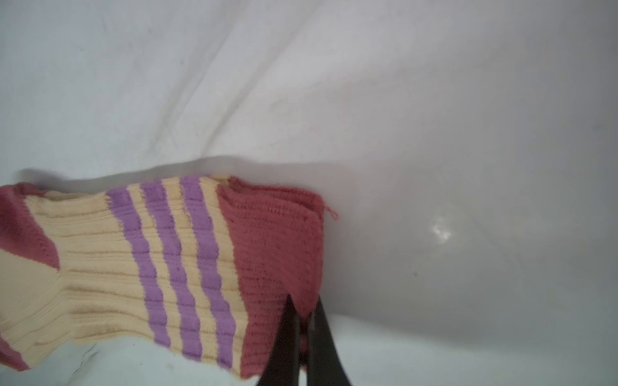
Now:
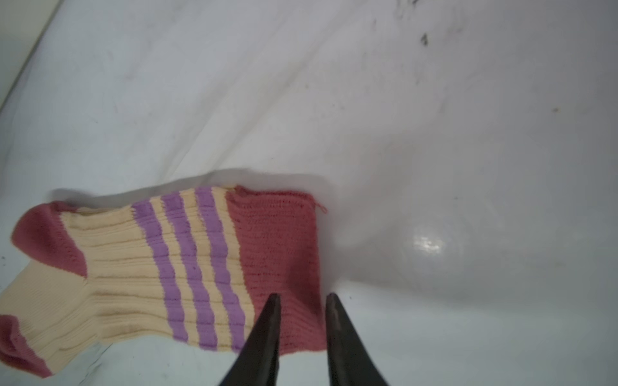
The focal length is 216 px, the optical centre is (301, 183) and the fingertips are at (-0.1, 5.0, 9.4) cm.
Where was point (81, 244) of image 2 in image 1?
[51, 233]
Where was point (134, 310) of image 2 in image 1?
[111, 309]
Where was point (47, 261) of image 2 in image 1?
[14, 250]
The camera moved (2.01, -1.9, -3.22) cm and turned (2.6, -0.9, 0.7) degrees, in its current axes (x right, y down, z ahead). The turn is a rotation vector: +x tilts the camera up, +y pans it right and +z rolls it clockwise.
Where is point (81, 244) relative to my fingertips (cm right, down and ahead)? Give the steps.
Same point in image 1: (51, 233)
Lens distortion: small
Corrected for the turn = (51, 233) rotated by (-2.6, 0.9, -0.7) degrees = (57, 245)
Disparity in x = 57 − 81 = -24 px
Pixels from centre = 57 − 301 = -244 px
Depth = (focal length × move right − pixels from centre × move ahead) / disparity = (216 × 2.01 − (-244) × (-3.22)) / (-24) = (434.16 − 785.68) / (-24) = -351.52 / (-24) = 14.6 cm
Right of the camera ≈ -14.9 cm
Down from the camera ≈ 4.0 cm
Offset = (right, down, depth) − fingertips = (-14.9, 4.0, 14.6) − (-0.1, 5.0, 9.4) = (-14.8, -1.0, 5.2) cm
Between the fingers? no
